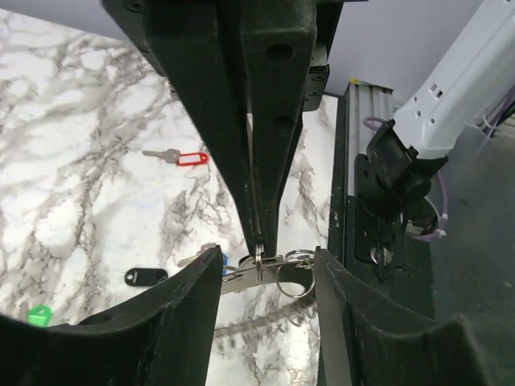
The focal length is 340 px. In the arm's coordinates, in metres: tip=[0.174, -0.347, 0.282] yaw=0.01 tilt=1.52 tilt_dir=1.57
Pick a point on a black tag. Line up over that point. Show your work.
Black tag: at (138, 277)
Spot straight below the gripper: (231, 379)
Gap right in the image ≈ -0.115 m
Gap up in the image ≈ 0.100 m
Image right, in the arm's axes = (cos(yaw), sin(yaw)) = (cos(0.01), sin(0.01)) = (1.000, 0.010)
Image up, in the arm's axes = (-sin(yaw), cos(yaw)) = (-0.010, 1.000)
Move = gap right · image right + gap up · image up = -0.115 · (1.000, 0.010) + 0.100 · (-0.010, 1.000) = (-0.116, 0.099) m
Goal = tip + move = (0.174, -0.347) + (-0.116, 0.099) = (0.058, -0.248) m
Length of the move = √((-0.116)² + 0.099²) = 0.153 m
Lined up to begin with (within 0.02 m)? 0.153 ≥ 0.02, so no
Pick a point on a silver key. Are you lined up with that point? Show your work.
Silver key: at (170, 155)
Spot straight below the gripper: (231, 379)
Gap right in the image ≈ -0.116 m
Gap up in the image ≈ 0.292 m
Image right, in the arm's axes = (cos(yaw), sin(yaw)) = (cos(0.01), sin(0.01)) = (1.000, 0.010)
Image up, in the arm's axes = (-sin(yaw), cos(yaw)) = (-0.010, 1.000)
Move = gap right · image right + gap up · image up = -0.116 · (1.000, 0.010) + 0.292 · (-0.010, 1.000) = (-0.119, 0.291) m
Goal = tip + move = (0.174, -0.347) + (-0.119, 0.291) = (0.055, -0.056) m
Length of the move = √((-0.119)² + 0.291²) = 0.314 m
Lined up (within 0.02 m)? 0.314 ≥ 0.02, so no
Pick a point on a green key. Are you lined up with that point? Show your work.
Green key: at (39, 314)
Spot straight below the gripper: (231, 379)
Gap right in the image ≈ -0.202 m
Gap up in the image ≈ 0.051 m
Image right, in the arm's axes = (cos(yaw), sin(yaw)) = (cos(0.01), sin(0.01)) = (1.000, 0.010)
Image up, in the arm's axes = (-sin(yaw), cos(yaw)) = (-0.010, 1.000)
Move = gap right · image right + gap up · image up = -0.202 · (1.000, 0.010) + 0.051 · (-0.010, 1.000) = (-0.203, 0.049) m
Goal = tip + move = (0.174, -0.347) + (-0.203, 0.049) = (-0.029, -0.298) m
Length of the move = √((-0.203)² + 0.049²) = 0.209 m
Lined up (within 0.02 m)? 0.209 ≥ 0.02, so no
